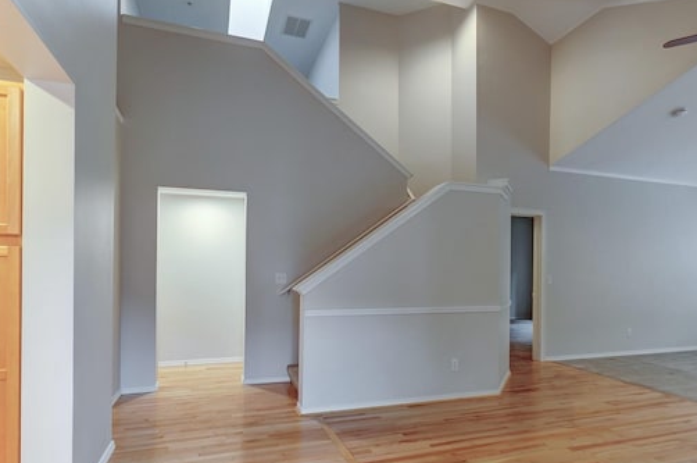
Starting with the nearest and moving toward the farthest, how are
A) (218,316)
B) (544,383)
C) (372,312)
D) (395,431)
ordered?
1. (395,431)
2. (372,312)
3. (544,383)
4. (218,316)

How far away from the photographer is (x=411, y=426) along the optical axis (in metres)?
3.26

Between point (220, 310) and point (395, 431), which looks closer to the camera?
point (395, 431)

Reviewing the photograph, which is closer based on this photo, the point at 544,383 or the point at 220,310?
the point at 544,383

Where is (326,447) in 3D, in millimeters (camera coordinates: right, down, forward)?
(-151, 1557, 2899)

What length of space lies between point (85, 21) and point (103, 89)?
0.42m

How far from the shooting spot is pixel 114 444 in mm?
2972

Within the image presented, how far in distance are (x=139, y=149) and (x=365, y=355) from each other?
10.3ft

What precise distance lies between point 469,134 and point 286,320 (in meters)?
3.44

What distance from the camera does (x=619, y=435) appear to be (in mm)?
2999

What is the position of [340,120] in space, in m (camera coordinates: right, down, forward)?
(-0.08, -1.32, 5.06)

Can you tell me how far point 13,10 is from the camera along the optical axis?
157 cm

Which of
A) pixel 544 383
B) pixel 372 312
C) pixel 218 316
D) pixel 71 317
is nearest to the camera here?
pixel 71 317

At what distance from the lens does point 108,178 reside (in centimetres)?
283

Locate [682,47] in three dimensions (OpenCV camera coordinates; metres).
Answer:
(3.67, -2.01, 4.40)

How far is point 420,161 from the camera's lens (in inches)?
246

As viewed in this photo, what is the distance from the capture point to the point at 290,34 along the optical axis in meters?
7.22

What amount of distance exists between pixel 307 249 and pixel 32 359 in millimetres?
3061

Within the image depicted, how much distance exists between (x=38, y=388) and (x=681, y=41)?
4.33 metres

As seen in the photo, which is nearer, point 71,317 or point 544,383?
point 71,317

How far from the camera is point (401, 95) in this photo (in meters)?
6.59

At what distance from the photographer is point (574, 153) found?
5596 millimetres

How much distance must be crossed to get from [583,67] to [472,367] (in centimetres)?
435
